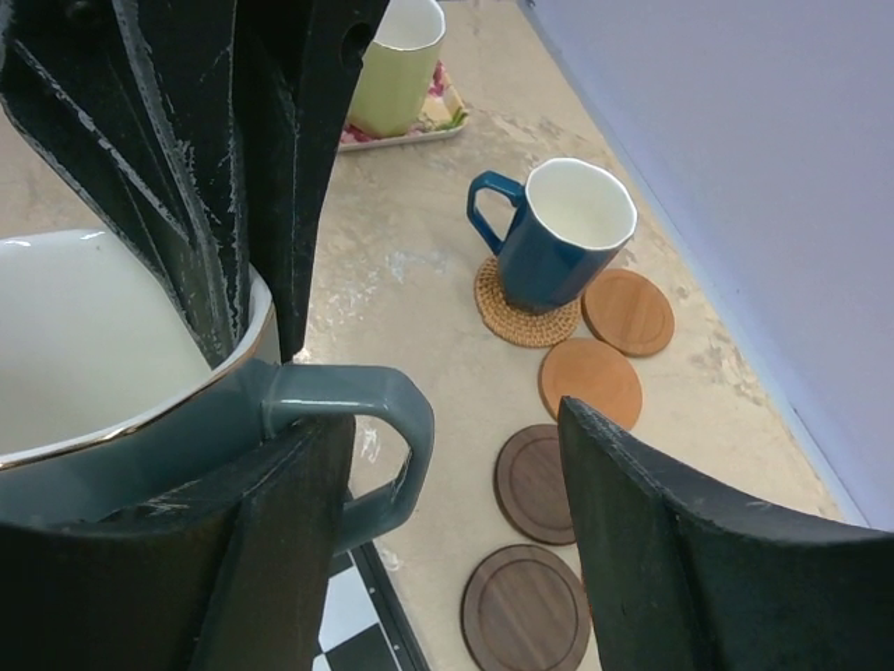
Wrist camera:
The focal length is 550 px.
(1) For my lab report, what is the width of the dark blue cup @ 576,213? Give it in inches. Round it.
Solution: ~4 inches
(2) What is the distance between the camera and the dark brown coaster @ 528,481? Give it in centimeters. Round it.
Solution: ~41 centimeters
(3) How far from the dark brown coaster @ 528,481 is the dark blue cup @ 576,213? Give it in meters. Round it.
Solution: ~0.21 meters
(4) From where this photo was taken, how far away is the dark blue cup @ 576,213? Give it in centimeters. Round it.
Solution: ~43 centimeters
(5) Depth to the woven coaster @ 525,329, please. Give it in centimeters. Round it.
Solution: ~47 centimeters
